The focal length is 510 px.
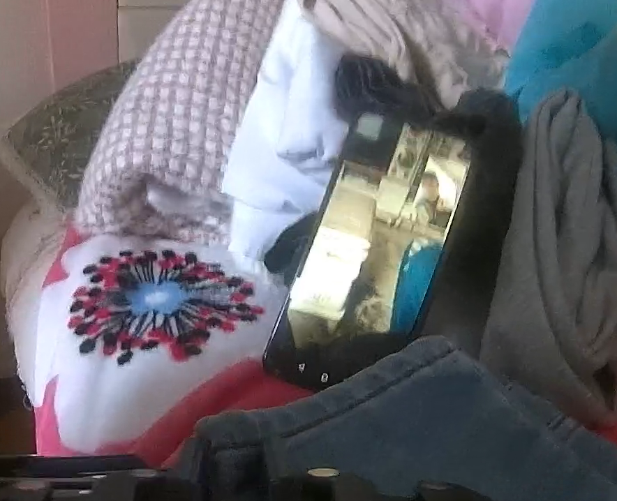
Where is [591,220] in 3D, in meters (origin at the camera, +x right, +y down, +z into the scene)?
(0.164, -0.022, 0.270)

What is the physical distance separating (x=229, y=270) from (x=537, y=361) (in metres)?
0.205

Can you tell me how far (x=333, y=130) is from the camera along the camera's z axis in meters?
0.291

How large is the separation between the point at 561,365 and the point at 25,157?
1.701 feet

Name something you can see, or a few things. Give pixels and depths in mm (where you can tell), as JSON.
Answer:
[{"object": "propped phone", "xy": [380, 259], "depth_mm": 266}, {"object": "jeans", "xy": [483, 440]}]

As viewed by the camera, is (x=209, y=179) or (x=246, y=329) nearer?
(x=246, y=329)

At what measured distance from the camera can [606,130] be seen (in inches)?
12.84

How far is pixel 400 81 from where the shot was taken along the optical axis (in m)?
0.291

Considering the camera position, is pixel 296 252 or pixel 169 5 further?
pixel 169 5

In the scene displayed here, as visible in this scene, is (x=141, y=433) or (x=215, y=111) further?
(x=215, y=111)

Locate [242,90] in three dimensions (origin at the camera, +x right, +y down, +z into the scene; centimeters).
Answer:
(-4.6, -12.0, 37.4)

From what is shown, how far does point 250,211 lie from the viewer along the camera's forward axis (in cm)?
33.2

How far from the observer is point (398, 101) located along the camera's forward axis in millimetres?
286

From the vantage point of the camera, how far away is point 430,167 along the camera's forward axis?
0.271 m

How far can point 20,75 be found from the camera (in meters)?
0.627

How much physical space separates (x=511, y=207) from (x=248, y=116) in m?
0.175

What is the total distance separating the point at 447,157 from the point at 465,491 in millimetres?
212

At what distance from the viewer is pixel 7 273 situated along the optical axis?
43.3 cm
